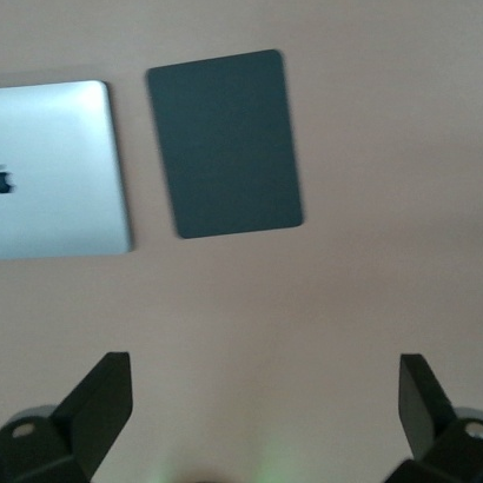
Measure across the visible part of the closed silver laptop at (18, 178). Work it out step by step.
True span ~ 21.5 cm
Opposite edges: (14, 87), (22, 258)
Span in pixels = sqrt((22 - 14)**2 + (258 - 87)**2) = 171 px
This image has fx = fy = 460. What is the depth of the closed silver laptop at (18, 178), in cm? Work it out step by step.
Depth = focal length * true span / span in pixels = 460 * 21.5 / 171 = 57.8 cm
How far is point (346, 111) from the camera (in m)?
0.525
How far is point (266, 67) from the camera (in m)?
0.518
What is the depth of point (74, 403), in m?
0.118
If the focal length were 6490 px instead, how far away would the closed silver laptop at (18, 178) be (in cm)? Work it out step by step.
Depth = focal length * true span / span in pixels = 6490 * 21.5 / 171 = 816.0 cm
